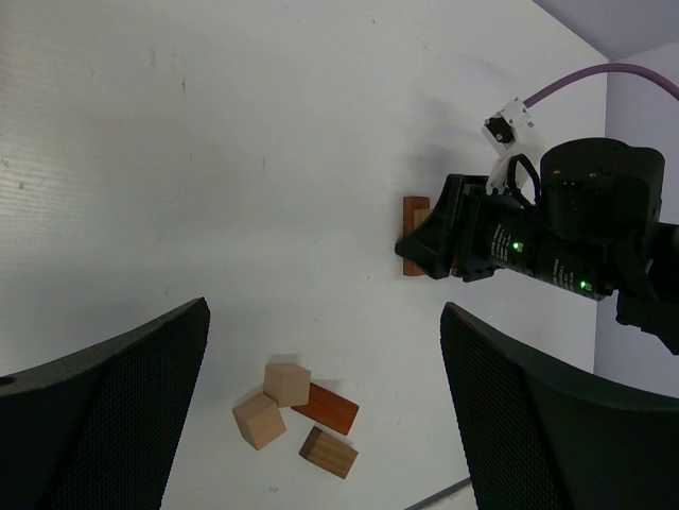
[request] When a scanner sweeps this picture from top to bottom, does it reach the tower earlier than the brown brick at (329, 452)?
[reply] yes
[request] Trimming the image from the bottom edge upward, which of the tower or the reddish brick at (327, 408) stays visible longer?
[reply] the tower
